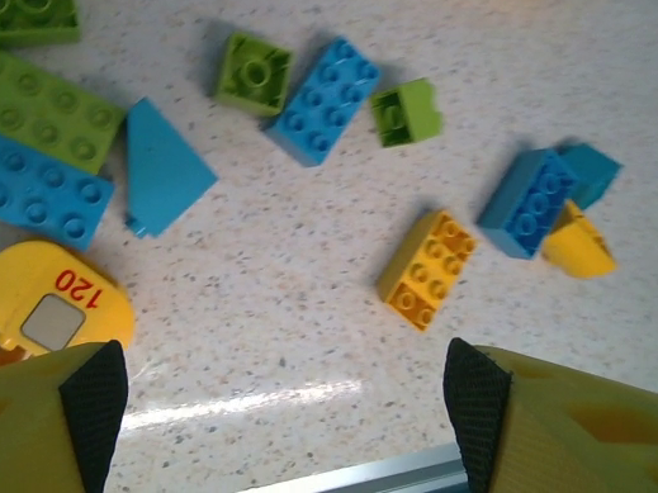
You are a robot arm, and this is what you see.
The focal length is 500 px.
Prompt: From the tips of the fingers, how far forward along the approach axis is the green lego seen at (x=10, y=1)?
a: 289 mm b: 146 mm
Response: b

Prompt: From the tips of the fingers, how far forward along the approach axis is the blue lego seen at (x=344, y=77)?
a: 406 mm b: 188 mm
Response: b

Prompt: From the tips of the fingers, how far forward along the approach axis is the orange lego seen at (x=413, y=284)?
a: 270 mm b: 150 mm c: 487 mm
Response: b

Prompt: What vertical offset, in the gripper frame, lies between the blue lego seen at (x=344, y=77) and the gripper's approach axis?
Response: up by 7 mm

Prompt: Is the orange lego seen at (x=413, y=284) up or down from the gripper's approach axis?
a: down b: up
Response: a

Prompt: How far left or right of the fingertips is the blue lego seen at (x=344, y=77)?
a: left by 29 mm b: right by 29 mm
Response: b

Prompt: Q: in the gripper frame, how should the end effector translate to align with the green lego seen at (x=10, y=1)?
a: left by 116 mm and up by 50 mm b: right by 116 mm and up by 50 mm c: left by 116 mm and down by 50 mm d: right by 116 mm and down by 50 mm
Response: a

